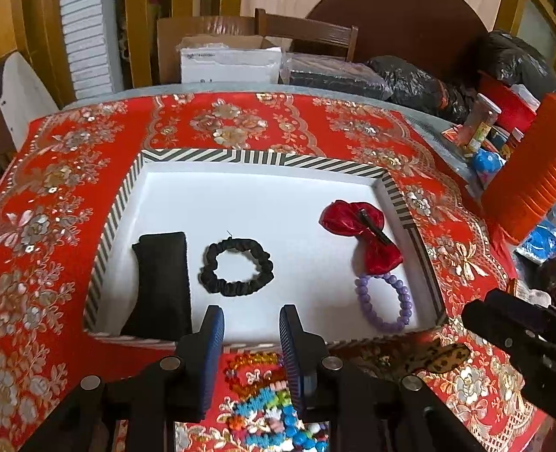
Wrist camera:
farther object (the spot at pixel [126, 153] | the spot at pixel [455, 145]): The spot at pixel [455, 145]
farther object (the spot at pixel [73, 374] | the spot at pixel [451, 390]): The spot at pixel [451, 390]
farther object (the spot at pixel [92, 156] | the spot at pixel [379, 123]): The spot at pixel [379, 123]
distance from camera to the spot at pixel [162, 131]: 38.8 centimetres
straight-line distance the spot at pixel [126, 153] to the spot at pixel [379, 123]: 51.1 centimetres
